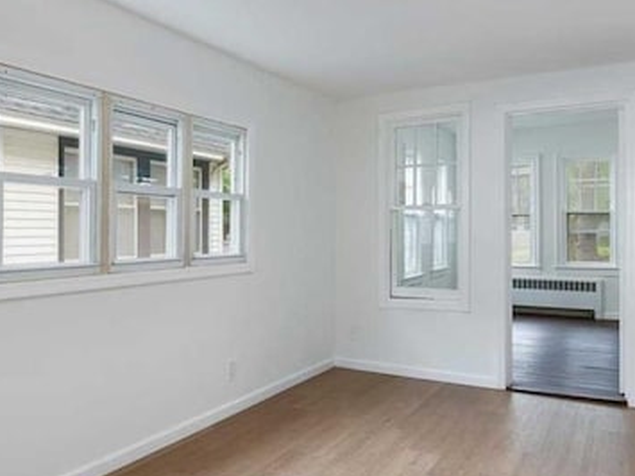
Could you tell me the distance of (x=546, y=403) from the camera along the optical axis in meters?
4.73

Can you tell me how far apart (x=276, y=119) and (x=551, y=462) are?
10.1 ft

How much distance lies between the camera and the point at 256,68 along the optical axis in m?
4.48

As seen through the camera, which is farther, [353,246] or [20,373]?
[353,246]

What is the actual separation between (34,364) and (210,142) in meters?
2.04

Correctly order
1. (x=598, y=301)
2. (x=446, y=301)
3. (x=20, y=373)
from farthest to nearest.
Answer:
(x=598, y=301), (x=446, y=301), (x=20, y=373)

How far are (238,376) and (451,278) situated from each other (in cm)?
220

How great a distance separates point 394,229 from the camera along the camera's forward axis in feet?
18.3

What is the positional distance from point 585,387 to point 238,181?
3.36 meters

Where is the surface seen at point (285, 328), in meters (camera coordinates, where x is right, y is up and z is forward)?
(-0.29, -0.76, 4.93)

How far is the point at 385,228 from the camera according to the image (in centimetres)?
555

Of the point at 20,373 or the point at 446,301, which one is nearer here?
the point at 20,373

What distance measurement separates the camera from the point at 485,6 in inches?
132

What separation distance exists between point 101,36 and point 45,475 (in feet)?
7.58

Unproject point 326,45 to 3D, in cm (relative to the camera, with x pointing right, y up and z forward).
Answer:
(5, 132, 396)

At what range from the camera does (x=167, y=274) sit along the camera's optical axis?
3.55 metres

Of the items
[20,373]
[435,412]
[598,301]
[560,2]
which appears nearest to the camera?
[20,373]

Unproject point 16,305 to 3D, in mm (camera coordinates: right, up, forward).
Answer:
(-1427, -319, 2604)

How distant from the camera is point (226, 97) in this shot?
4.13m

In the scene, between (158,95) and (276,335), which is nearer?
(158,95)

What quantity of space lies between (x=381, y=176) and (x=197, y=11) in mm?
2718

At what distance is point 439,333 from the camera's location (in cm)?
532

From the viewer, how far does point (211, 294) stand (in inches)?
157
